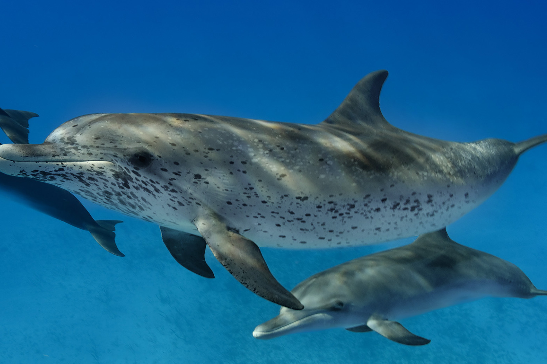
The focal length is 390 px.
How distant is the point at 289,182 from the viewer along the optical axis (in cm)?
286

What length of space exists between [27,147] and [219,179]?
48.6 inches

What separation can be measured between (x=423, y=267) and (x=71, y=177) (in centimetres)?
399

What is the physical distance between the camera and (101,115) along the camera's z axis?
2.99 meters

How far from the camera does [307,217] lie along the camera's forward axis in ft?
9.74

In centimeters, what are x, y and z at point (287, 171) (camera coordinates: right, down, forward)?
(10, -8, 288)

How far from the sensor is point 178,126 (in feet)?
9.32

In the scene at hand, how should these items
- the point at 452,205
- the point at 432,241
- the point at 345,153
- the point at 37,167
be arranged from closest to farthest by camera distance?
the point at 37,167
the point at 345,153
the point at 452,205
the point at 432,241

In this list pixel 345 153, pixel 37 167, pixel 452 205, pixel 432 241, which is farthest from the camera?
pixel 432 241

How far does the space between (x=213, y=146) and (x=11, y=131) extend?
375 cm

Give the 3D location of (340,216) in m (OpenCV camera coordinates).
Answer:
(0.52, 0.27, 3.07)

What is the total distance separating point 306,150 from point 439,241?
2.98 m

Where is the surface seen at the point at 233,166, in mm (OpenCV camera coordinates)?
(-282, -112, 2765)

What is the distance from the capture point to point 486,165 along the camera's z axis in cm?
422

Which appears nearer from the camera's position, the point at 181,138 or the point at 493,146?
the point at 181,138

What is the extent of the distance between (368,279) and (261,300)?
14.6 ft

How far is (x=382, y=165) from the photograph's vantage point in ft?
10.8

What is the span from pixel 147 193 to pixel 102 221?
3.76m

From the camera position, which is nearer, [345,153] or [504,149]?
[345,153]

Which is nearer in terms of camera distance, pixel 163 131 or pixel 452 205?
pixel 163 131

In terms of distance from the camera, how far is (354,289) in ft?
14.3

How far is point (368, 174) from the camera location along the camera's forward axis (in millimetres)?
3162

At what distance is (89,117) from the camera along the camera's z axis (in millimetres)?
2971
